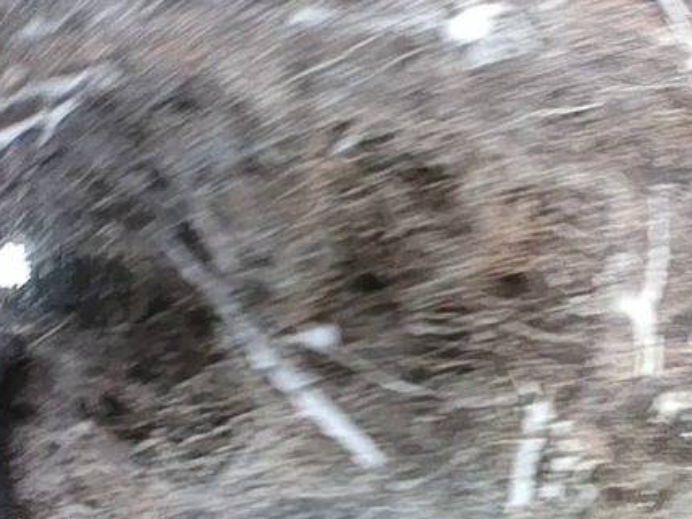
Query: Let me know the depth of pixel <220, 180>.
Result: It's roughly 14.6 centimetres from the lens.
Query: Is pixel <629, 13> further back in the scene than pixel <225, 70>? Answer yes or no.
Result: yes
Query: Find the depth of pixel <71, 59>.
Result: Estimated at 13.5 centimetres.
